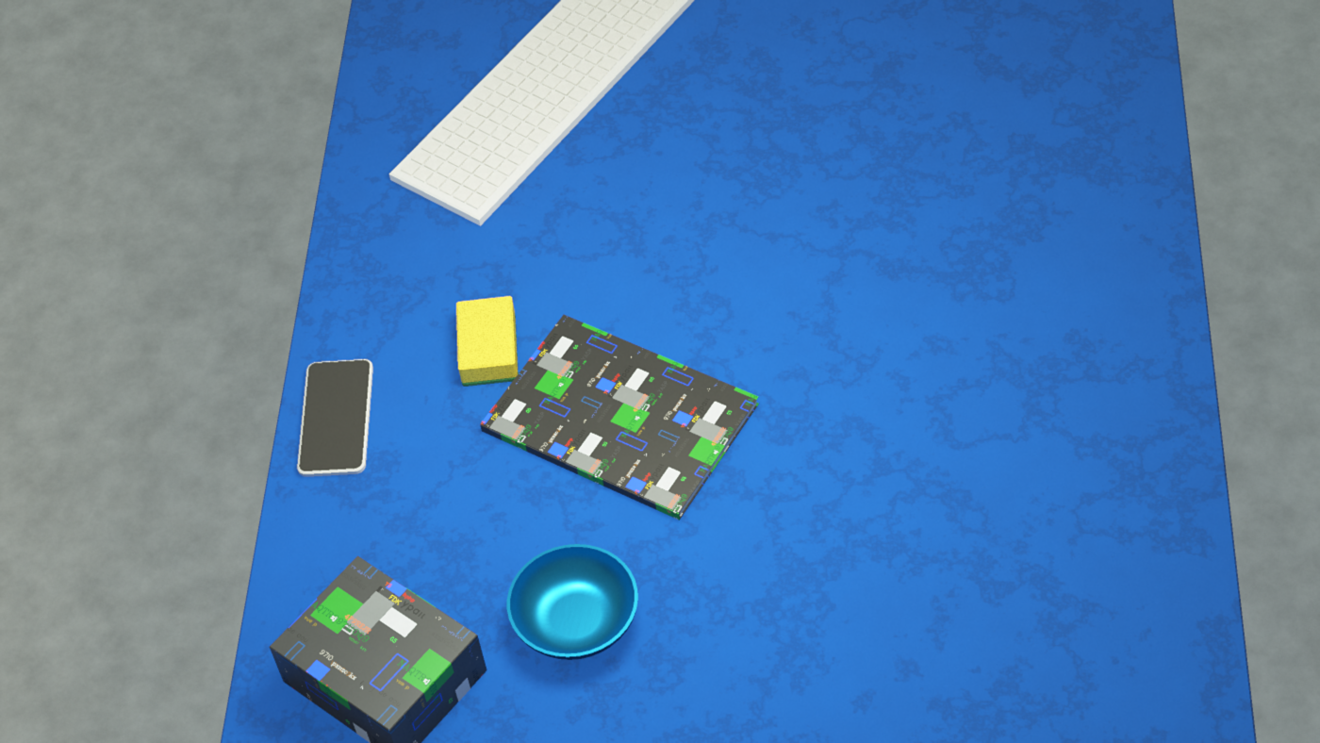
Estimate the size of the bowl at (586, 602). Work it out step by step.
Physical size ≈ 12.6 cm
Edges: (507, 602), (636, 602)
Apparent size = 636 - 507 = 129 px
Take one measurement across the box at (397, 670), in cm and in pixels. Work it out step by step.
Physical size ≈ 16.9 cm
Edges: (307, 607), (452, 708)
Apparent size = √((452 - 307)² + (708 - 607)²) = 177 px
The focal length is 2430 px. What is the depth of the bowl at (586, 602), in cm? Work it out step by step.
Distance from the camera = focal length × physical size / apparent size = 2430 × 12.6 / 129 = 237.3 cm
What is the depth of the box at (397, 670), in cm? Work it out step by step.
Distance from the camera = focal length × physical size / apparent size = 2430 × 16.9 / 177 = 232.0 cm
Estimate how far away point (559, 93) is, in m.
2.79
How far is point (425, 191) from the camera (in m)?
2.71
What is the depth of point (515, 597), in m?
2.37
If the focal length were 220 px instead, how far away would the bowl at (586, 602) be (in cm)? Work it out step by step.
Distance from the camera = focal length × physical size / apparent size = 220 × 12.6 / 129 = 21.5 cm
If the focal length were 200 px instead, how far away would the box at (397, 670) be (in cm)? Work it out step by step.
Distance from the camera = focal length × physical size / apparent size = 200 × 16.9 / 177 = 19.1 cm
